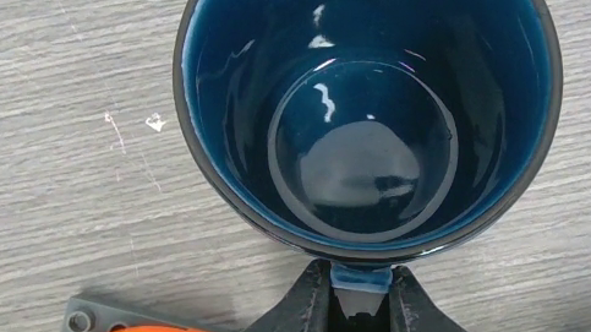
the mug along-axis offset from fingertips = 2.2 inches
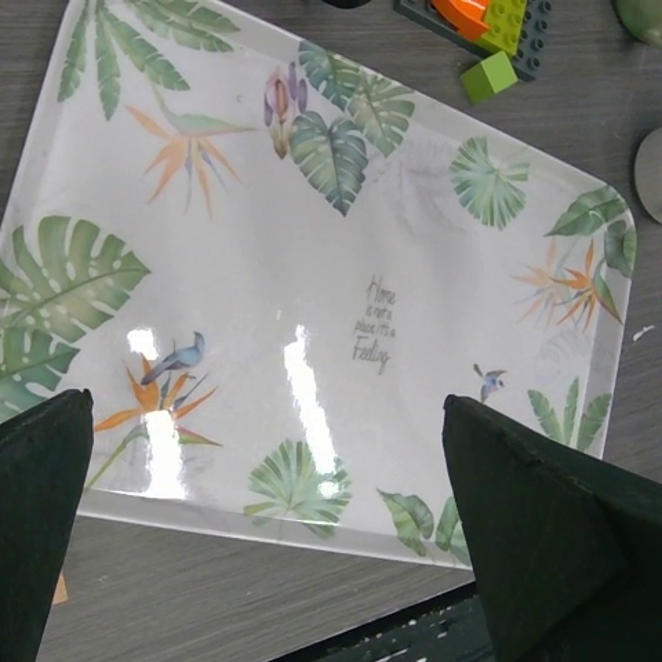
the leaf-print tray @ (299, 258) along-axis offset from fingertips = 7.9 inches
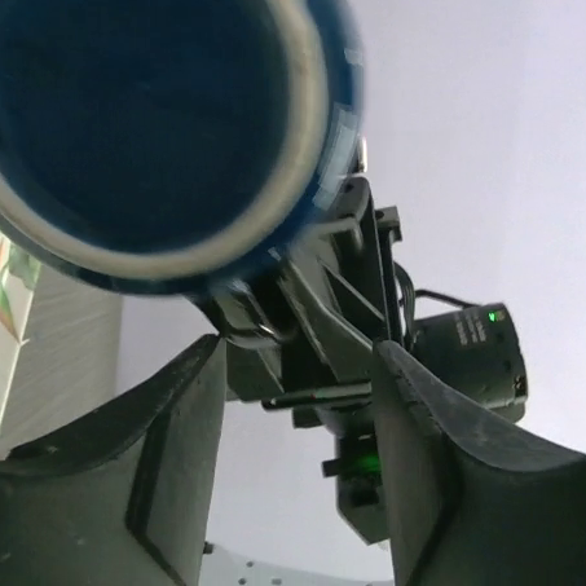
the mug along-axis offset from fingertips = 0.6 inches
